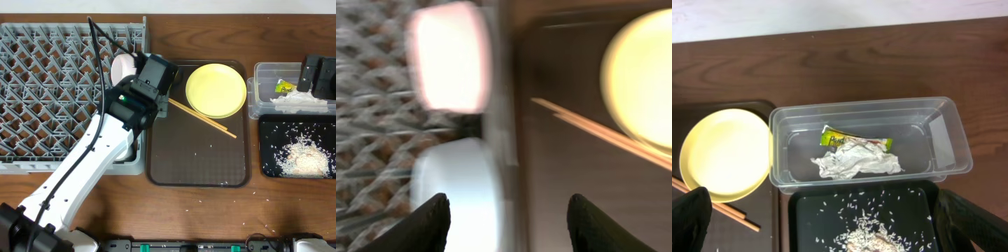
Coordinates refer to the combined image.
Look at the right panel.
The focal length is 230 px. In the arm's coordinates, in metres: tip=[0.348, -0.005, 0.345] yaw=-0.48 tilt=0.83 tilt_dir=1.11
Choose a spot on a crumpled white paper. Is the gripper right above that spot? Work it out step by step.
Crumpled white paper: pixel (857, 163)
Where the gripper would land: (824, 217)
Offset right in the picture ≈ 0.062 m
Offset up in the picture ≈ 0.095 m
Picture right, in the arm's axes = (cos(yaw), sin(yaw)) = (cos(-0.48), sin(-0.48)) = (0.887, -0.462)
Picture up, in the arm's axes = (-sin(yaw), cos(yaw)) = (0.462, 0.887)
Move = offset right * picture right + offset up * picture up = 0.062 * (0.887, -0.462) + 0.095 * (0.462, 0.887) = (0.099, 0.056) m
Goal = tip + move = (0.348, -0.005) + (0.099, 0.056) = (0.447, 0.051) m
Length of the move = sqrt(0.099^2 + 0.056^2) = 0.114 m
Lined up (within 0.02 m)? 0.114 >= 0.02, so no
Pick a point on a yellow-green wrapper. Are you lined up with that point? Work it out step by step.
Yellow-green wrapper: pixel (839, 137)
Where the gripper would land: (824, 217)
Offset right in the picture ≈ 0.029 m
Offset up in the picture ≈ 0.148 m
Picture right, in the arm's axes = (cos(yaw), sin(yaw)) = (cos(-0.48), sin(-0.48)) = (0.887, -0.462)
Picture up, in the arm's axes = (-sin(yaw), cos(yaw)) = (0.462, 0.887)
Move = offset right * picture right + offset up * picture up = 0.029 * (0.887, -0.462) + 0.148 * (0.462, 0.887) = (0.094, 0.118) m
Goal = tip + move = (0.348, -0.005) + (0.094, 0.118) = (0.442, 0.113) m
Length of the move = sqrt(0.094^2 + 0.118^2) = 0.151 m
Lined up (within 0.02 m)? 0.151 >= 0.02, so no
